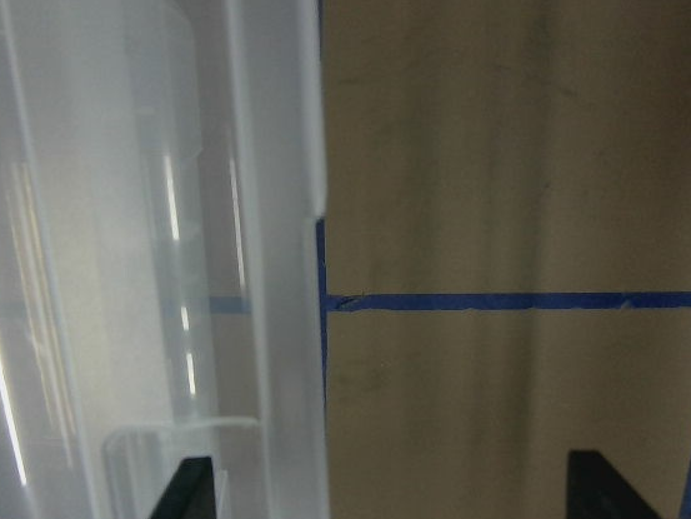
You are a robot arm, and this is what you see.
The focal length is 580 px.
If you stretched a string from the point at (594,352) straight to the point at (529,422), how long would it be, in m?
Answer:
It's about 0.057 m.
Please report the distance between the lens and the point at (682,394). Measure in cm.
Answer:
Depth: 34.7 cm.
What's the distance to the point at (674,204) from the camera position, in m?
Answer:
I'd estimate 0.312 m.
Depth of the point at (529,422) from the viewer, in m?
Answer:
Its depth is about 0.350 m.
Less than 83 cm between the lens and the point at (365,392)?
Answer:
Yes.
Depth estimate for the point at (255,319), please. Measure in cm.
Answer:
Estimated at 32.4 cm.
